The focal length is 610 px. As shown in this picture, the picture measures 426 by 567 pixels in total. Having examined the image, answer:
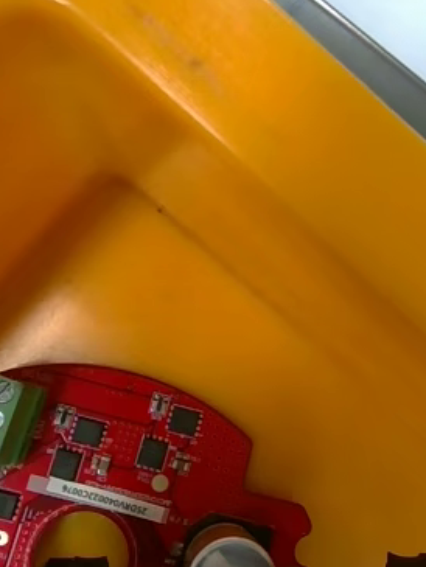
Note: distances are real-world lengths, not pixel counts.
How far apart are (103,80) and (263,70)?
0.02 metres

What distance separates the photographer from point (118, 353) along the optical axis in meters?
0.13

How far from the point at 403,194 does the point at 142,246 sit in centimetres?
7.3

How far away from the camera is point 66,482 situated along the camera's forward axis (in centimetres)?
12.1

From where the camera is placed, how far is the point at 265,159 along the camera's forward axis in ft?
0.21

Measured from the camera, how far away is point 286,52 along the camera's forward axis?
6.5cm

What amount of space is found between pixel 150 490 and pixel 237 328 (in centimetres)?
3.7

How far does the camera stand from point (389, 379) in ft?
0.37

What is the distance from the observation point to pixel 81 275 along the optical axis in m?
0.13

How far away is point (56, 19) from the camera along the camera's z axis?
0.07 metres

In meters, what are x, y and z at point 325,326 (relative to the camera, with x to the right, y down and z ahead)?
(0.020, 0.008, 0.110)

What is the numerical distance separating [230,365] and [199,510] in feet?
0.10

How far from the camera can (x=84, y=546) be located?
123mm

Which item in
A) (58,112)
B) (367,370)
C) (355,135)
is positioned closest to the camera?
(355,135)

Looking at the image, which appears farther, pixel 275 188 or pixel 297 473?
pixel 297 473

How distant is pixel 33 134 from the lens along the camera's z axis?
9.3 centimetres

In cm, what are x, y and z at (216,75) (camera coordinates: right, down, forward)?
(0.0, -2.2, 6.5)

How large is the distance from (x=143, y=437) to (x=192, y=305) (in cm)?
2.9

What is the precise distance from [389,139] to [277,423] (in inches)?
3.12

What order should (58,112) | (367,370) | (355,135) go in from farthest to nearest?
(367,370)
(58,112)
(355,135)

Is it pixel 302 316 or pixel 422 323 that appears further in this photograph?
pixel 302 316

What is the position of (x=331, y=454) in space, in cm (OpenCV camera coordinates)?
(2.6, 3.7, 13.0)

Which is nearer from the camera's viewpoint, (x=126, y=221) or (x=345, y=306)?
(x=345, y=306)
